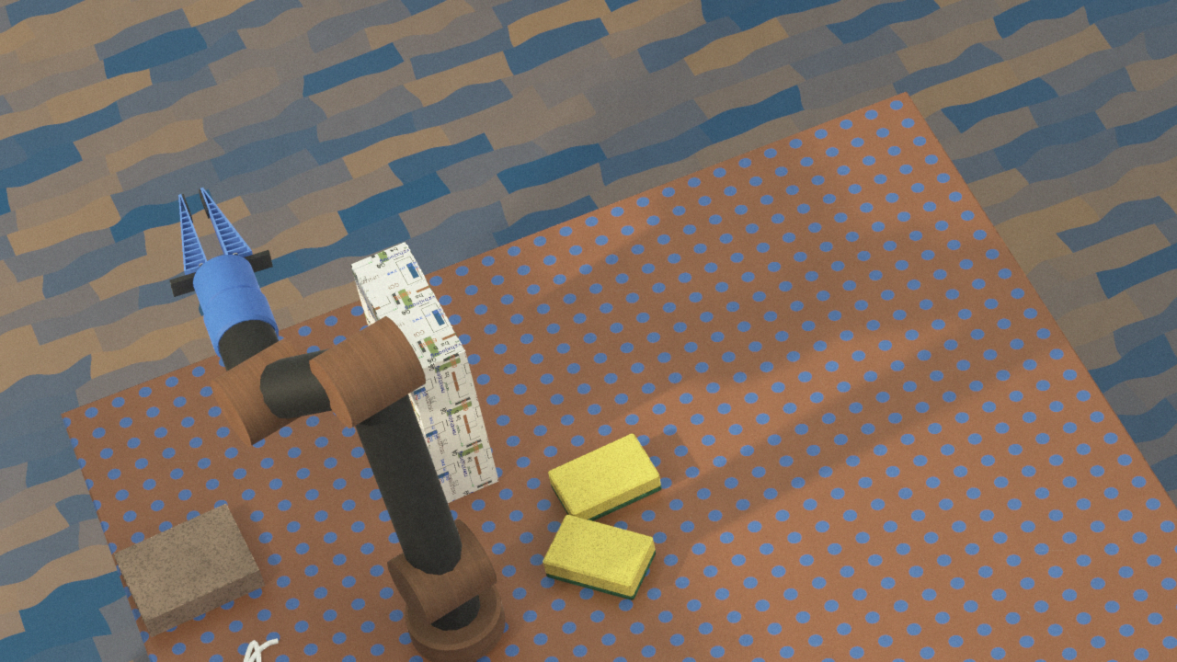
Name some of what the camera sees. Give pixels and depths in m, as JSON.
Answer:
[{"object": "sponge", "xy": [599, 557], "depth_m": 3.178}]

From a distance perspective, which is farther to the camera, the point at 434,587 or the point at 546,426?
the point at 546,426

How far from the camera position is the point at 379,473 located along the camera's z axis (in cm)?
298.7

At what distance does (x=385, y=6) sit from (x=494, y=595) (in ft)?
6.000

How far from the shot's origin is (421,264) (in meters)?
4.489

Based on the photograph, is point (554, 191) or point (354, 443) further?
point (554, 191)

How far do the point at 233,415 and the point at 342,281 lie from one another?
1.484m

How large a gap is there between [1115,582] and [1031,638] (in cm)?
10.3

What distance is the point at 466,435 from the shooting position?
3.215 metres

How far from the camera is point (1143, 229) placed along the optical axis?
14.300ft

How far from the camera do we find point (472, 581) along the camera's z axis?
3.086 m

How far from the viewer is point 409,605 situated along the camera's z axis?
3122mm

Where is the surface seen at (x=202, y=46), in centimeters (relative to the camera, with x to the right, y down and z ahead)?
(-57.1, -42.2, 481.7)

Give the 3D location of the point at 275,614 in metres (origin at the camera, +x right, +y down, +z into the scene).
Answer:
(-0.310, 0.281, 3.221)

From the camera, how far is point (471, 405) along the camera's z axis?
318.6cm

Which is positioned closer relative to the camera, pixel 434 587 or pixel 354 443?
pixel 434 587

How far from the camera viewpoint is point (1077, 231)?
4372mm

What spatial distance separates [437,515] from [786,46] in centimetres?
178.0
